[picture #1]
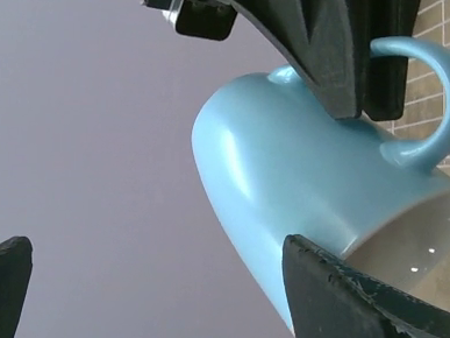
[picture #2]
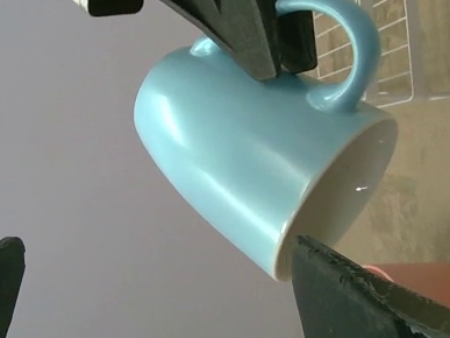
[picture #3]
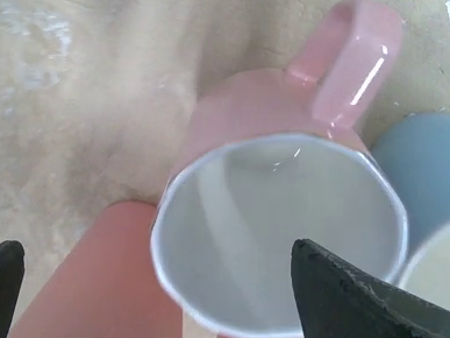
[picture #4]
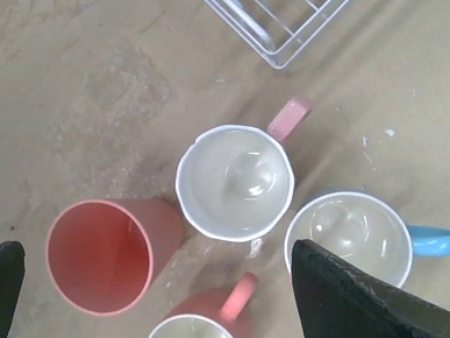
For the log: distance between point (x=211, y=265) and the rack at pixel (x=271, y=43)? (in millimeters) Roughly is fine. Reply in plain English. roughly 215mm
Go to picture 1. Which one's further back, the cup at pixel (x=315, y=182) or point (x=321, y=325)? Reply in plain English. The cup at pixel (x=315, y=182) is farther.
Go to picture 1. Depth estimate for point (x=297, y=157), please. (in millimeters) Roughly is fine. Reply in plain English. About 165mm.
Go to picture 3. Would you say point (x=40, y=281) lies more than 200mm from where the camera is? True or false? True.
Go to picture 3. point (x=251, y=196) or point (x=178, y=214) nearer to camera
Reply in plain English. point (x=178, y=214)
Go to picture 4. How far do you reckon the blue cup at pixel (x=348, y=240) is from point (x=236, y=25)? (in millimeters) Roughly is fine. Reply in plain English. I'd say 221mm.
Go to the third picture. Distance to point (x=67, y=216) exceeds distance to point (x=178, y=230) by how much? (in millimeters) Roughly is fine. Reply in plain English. Looks like 124mm.
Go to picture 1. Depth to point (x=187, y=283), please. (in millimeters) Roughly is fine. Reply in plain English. The depth is 701mm.
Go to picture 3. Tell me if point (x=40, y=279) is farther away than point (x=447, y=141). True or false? True.
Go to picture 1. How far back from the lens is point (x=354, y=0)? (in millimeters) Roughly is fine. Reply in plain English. 157mm from the camera.
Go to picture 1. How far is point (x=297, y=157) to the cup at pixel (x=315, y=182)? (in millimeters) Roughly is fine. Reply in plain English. 13mm
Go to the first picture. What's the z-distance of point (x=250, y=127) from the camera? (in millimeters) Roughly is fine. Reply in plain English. About 182mm.
